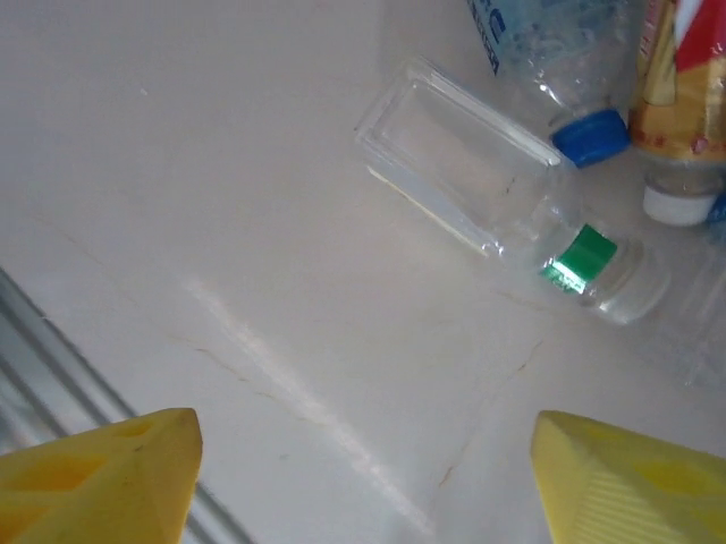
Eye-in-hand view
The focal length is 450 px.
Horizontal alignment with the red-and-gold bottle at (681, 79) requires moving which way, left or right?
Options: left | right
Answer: right
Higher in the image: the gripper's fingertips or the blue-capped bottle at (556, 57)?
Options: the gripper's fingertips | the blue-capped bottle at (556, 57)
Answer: the blue-capped bottle at (556, 57)
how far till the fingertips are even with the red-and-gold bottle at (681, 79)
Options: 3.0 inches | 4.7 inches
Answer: 4.7 inches
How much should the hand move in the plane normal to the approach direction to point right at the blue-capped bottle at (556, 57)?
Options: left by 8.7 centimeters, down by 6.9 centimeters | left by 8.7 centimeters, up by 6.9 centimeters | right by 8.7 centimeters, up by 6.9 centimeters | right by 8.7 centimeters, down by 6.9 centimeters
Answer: right by 8.7 centimeters, up by 6.9 centimeters
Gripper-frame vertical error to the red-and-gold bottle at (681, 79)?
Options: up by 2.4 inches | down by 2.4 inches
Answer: up by 2.4 inches
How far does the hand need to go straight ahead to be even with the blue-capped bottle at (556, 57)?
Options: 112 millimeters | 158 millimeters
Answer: 158 millimeters
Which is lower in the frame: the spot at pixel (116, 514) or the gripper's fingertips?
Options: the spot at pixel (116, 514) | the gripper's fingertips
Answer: the spot at pixel (116, 514)
